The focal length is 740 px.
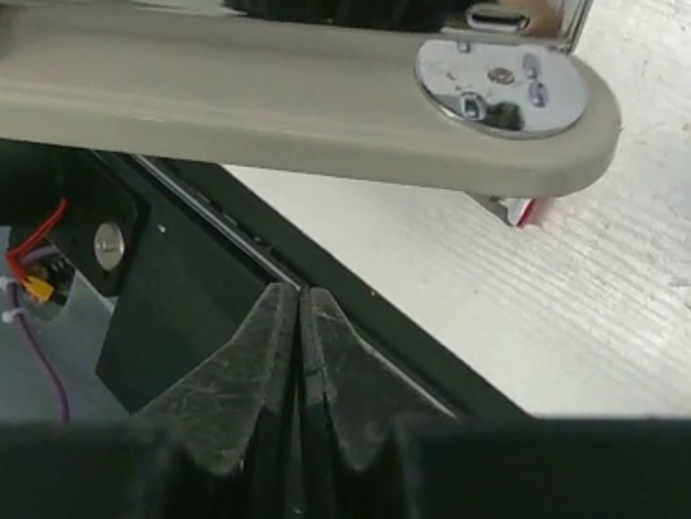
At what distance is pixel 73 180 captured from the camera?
464 millimetres

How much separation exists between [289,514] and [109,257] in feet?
1.214

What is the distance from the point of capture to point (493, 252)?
0.974 ft

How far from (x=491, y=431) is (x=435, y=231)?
0.281 metres

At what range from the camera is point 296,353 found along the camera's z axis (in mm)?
106

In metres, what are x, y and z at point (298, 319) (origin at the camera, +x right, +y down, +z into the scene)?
(-0.008, 0.010, 0.121)

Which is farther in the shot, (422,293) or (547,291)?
(422,293)

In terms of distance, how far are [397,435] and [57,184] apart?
472mm

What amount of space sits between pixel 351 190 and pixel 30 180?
227mm

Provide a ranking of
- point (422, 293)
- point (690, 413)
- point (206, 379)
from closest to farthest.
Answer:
point (206, 379) → point (690, 413) → point (422, 293)

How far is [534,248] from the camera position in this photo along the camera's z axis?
11.26 inches

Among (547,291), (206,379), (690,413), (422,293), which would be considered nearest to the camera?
(206,379)

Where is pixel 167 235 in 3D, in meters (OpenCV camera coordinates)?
(-0.103, -0.014, 0.423)

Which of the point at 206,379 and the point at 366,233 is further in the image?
the point at 366,233

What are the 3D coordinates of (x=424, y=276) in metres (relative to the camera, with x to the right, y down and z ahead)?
(0.033, 0.007, 0.318)

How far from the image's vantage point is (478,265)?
0.989ft

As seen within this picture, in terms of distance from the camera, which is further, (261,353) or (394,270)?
(394,270)

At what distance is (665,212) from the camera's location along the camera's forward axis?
10.06 inches

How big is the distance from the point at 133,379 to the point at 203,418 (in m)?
0.390

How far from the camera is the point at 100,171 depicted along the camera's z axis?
0.447 meters

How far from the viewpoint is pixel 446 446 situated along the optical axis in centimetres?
3.3

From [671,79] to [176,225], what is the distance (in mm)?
269

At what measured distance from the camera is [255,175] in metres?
0.377
